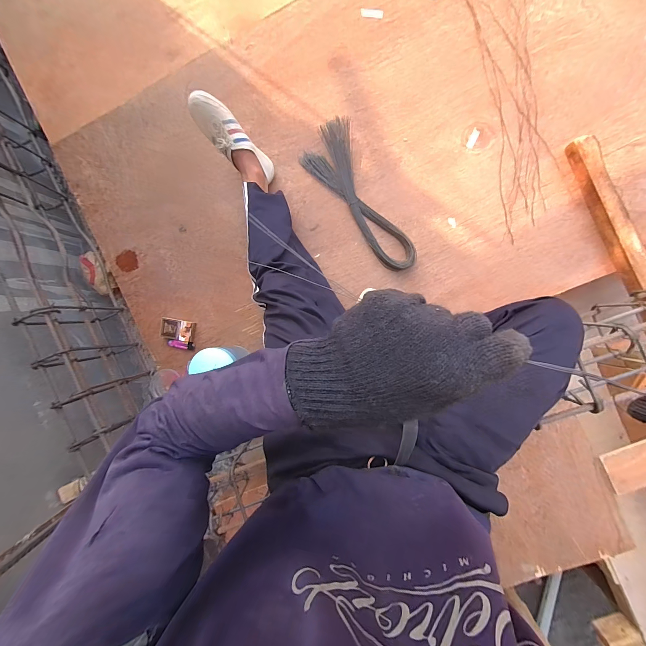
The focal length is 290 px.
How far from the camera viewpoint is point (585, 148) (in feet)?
2.41

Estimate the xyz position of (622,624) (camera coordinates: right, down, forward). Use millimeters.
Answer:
(1093, 1100, 1076)

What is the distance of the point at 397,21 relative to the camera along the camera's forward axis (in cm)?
82.2

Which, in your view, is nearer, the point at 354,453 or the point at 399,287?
the point at 354,453

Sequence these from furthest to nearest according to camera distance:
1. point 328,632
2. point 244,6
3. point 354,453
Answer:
1. point 244,6
2. point 354,453
3. point 328,632

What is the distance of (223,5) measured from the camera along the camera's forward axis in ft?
2.90

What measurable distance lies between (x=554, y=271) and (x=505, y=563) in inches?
32.55

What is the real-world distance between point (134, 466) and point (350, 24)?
116.5 centimetres

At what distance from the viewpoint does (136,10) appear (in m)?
0.92

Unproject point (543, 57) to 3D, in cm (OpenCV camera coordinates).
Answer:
(58.7, -70.9, 78.5)

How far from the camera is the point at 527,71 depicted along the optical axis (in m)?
0.79

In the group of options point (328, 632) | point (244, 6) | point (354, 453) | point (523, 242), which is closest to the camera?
point (328, 632)

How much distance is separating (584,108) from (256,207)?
90.1 cm

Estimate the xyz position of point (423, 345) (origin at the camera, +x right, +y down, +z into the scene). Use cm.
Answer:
(5.6, 1.2, 16.4)

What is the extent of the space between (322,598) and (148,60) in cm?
134.2

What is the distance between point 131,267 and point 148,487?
884 millimetres

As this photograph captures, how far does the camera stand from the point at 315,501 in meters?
0.39

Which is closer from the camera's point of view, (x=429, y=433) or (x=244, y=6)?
(x=429, y=433)

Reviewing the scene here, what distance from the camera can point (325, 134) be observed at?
79.2 cm

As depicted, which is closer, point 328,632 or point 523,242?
point 328,632

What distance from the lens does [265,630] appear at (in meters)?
0.19

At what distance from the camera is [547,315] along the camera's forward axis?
479 millimetres

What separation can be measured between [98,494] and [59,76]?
1348mm
